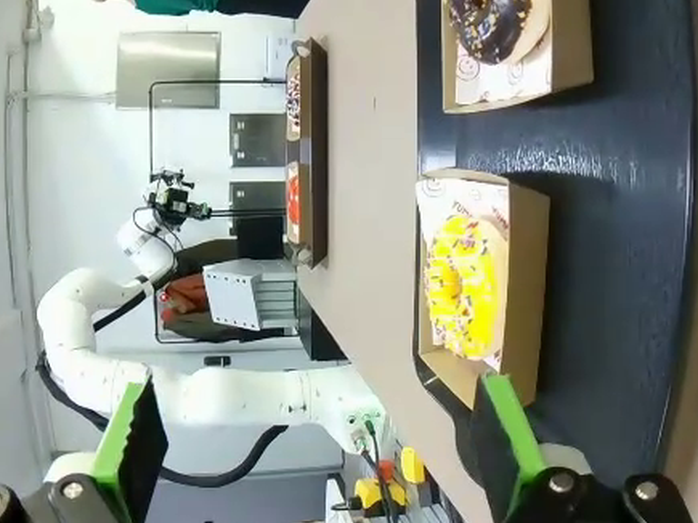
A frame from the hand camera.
> Which one is closer to the lens, the spot at [265, 174] or the spot at [607, 103], in this image?
spot at [607, 103]
> From the camera's viewpoint, is the spot at [645, 287] closer in than the spot at [440, 469]? Write 1 for yes and 0 for no.
1
> Q: distance between the spot at [231, 133] and the spot at [551, 334] (centimetres)? Digits only.
418.9
